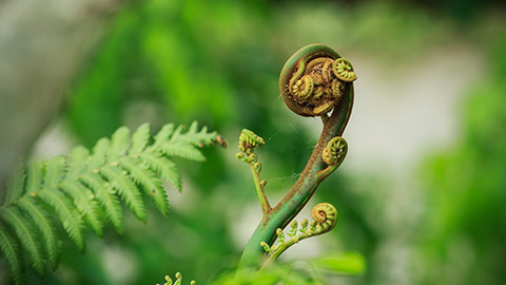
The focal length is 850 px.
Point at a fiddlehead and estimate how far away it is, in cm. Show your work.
Position in the image: (307, 99)
Opposite edges: (256, 266), (334, 51)
Apparent size = √((334 − 256)² + (266 − 51)²) = 229 px
Physical size ≈ 11.5 cm
Depth = focal length × physical size ÷ apparent size = 850 × 11.5 ÷ 229 = 42.7 cm
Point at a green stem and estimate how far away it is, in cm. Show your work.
Position in the image: (299, 186)
Opposite edges: (242, 268), (352, 87)
Apparent size = √((352 − 242)² + (268 − 87)²) = 212 px
Physical size ≈ 10.4 cm
Depth = focal length × physical size ÷ apparent size = 850 × 10.4 ÷ 212 = 41.7 cm
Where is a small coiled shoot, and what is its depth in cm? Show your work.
Position in the image: (253, 163)
Opposite edges: (245, 129), (266, 214)
Apparent size = √((266 − 245)² + (214 − 129)²) = 88 px
Physical size ≈ 4.5 cm
Depth = focal length × physical size ÷ apparent size = 850 × 4.5 ÷ 88 = 43.5 cm
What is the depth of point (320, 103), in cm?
43.4
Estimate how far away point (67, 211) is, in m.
0.478
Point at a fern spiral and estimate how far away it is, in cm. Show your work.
Position in the image: (303, 232)
Opposite edges: (263, 265), (335, 209)
Apparent size = √((335 − 263)² + (265 − 209)²) = 91 px
Physical size ≈ 4.5 cm
Depth = focal length × physical size ÷ apparent size = 850 × 4.5 ÷ 91 = 42.0 cm
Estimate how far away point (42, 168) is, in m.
0.497
